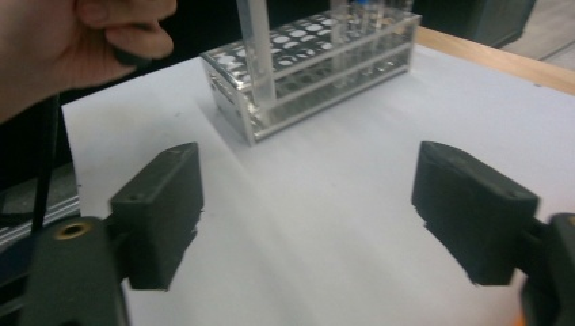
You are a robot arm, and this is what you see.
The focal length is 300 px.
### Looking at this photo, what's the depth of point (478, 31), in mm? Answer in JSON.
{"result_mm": 1416}

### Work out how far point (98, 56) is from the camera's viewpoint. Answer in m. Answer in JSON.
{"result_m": 0.213}

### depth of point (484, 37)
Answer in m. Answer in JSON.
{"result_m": 1.513}

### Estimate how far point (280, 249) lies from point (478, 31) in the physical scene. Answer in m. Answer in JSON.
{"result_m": 1.661}

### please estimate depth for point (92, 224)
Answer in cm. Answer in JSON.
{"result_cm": 6.7}

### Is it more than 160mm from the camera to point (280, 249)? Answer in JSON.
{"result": true}

